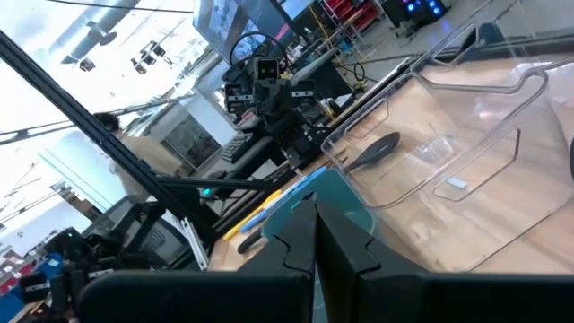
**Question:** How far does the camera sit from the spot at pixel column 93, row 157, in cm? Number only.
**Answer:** 371.8

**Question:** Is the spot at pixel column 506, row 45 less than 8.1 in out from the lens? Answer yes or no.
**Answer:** no

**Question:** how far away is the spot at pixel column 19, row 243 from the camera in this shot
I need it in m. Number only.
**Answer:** 3.190

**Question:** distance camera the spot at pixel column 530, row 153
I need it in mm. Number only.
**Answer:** 302

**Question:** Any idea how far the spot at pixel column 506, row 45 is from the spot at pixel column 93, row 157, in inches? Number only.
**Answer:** 170.1

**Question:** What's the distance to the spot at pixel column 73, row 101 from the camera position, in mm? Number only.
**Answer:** 694

